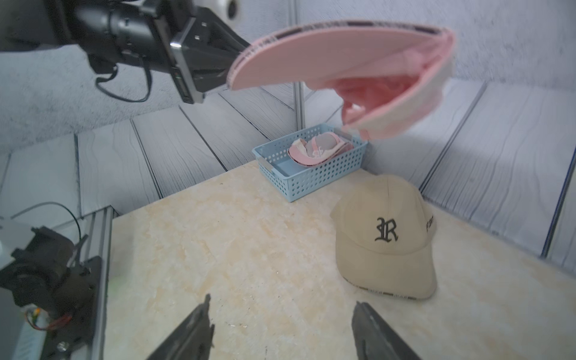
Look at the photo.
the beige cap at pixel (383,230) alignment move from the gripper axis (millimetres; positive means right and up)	176, -131
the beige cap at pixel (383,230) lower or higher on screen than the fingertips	higher
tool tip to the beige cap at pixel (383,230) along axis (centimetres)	23.1
